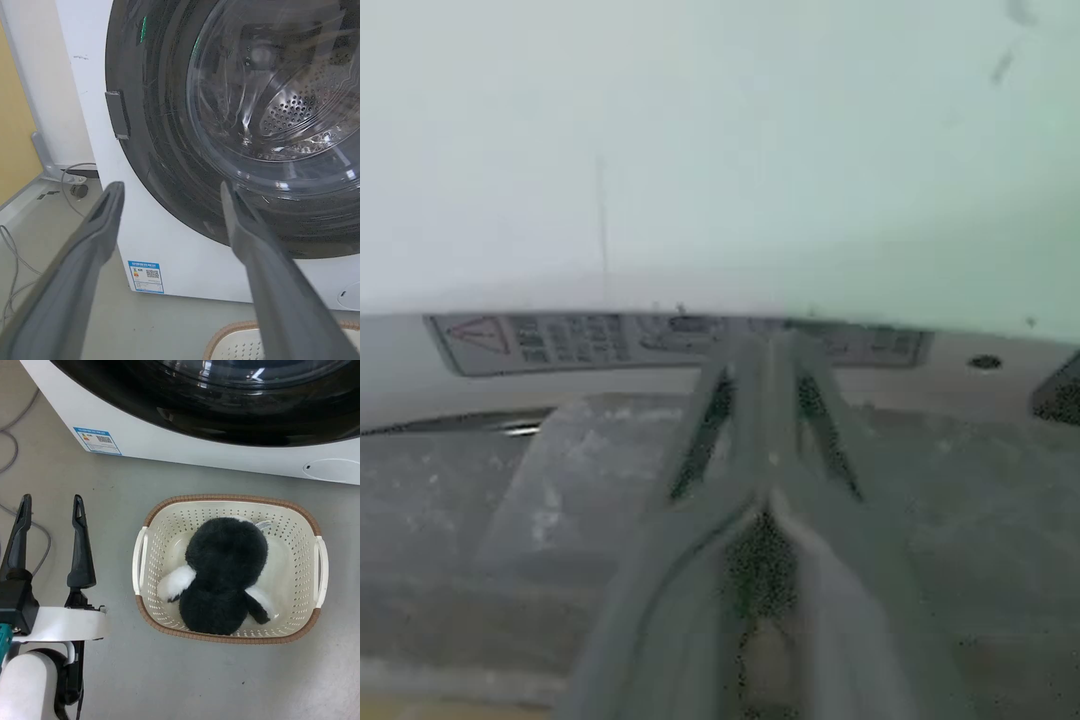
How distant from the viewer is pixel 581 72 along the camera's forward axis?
0.081m

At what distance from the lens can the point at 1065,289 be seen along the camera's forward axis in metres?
0.098

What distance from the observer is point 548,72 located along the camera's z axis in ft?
0.268

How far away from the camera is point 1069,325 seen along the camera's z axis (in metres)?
0.103

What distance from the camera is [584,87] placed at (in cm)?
8.2

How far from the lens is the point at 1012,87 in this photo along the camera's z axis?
7.5 centimetres

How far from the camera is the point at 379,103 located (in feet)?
0.285
